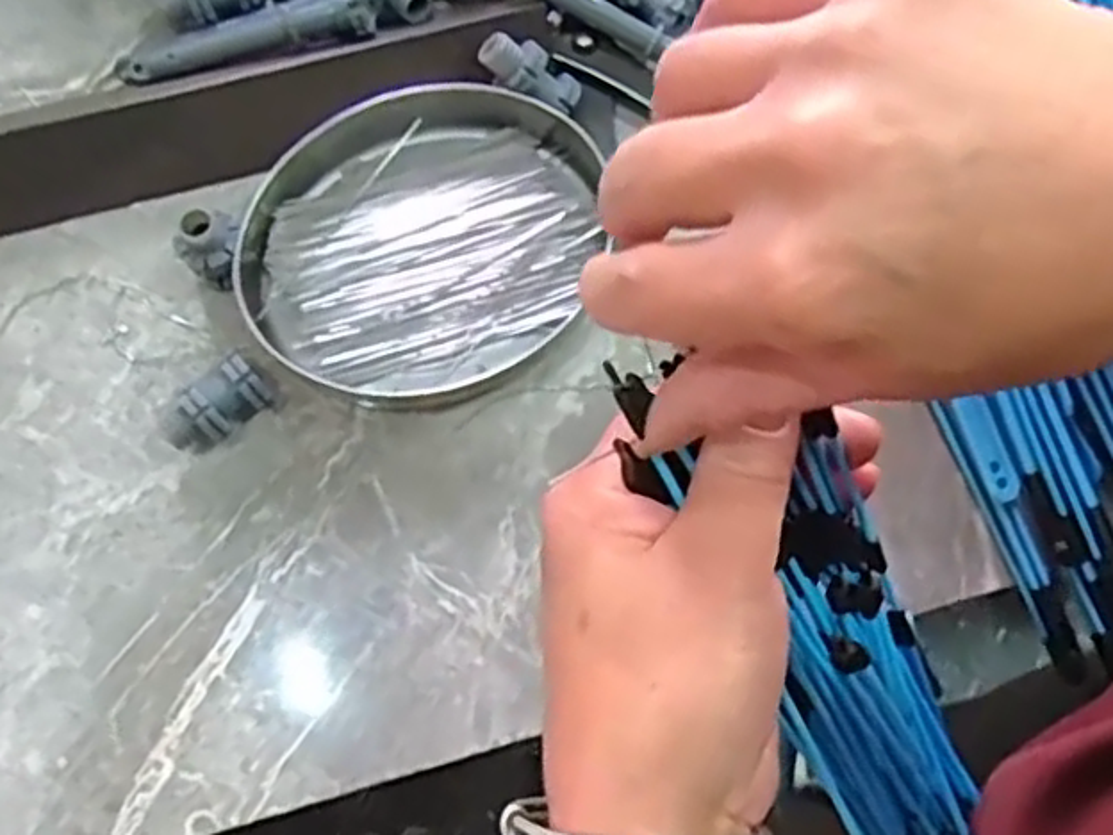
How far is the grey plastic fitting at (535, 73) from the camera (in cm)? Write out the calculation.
Edges: (479, 47), (582, 92)
Actual size ≈ 4.2 cm
Apparent size = √((582 - 479)² + (92 - 47)²) = 112 px
Focal length ≈ 1070 px
Distance = focal length × actual size / apparent size = 1070 × 4.2 / 112 = 40.1 cm
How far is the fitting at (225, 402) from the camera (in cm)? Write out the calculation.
Edges: (167, 440), (262, 372)
Actual size ≈ 4.1 cm
Apparent size = √((262 - 167)² + (440 - 372)²) = 117 px
Distance = focal length × actual size / apparent size = 1070 × 4.1 / 117 = 37.5 cm
